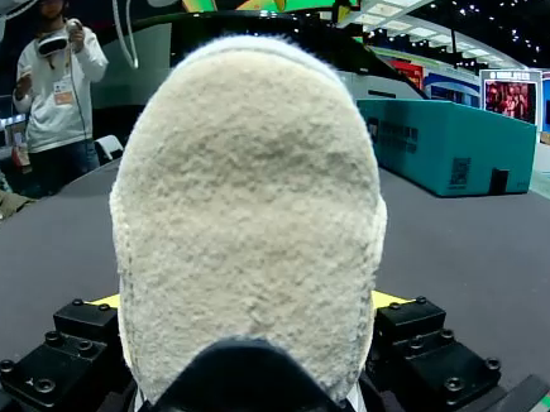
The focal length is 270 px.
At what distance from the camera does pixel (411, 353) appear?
6.1 centimeters
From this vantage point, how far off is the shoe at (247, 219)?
5.4 centimeters
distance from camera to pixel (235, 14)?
211.0 centimeters
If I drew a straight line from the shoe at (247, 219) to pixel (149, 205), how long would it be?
2.2 centimeters
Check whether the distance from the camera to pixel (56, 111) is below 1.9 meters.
yes
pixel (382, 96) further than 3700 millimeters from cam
no
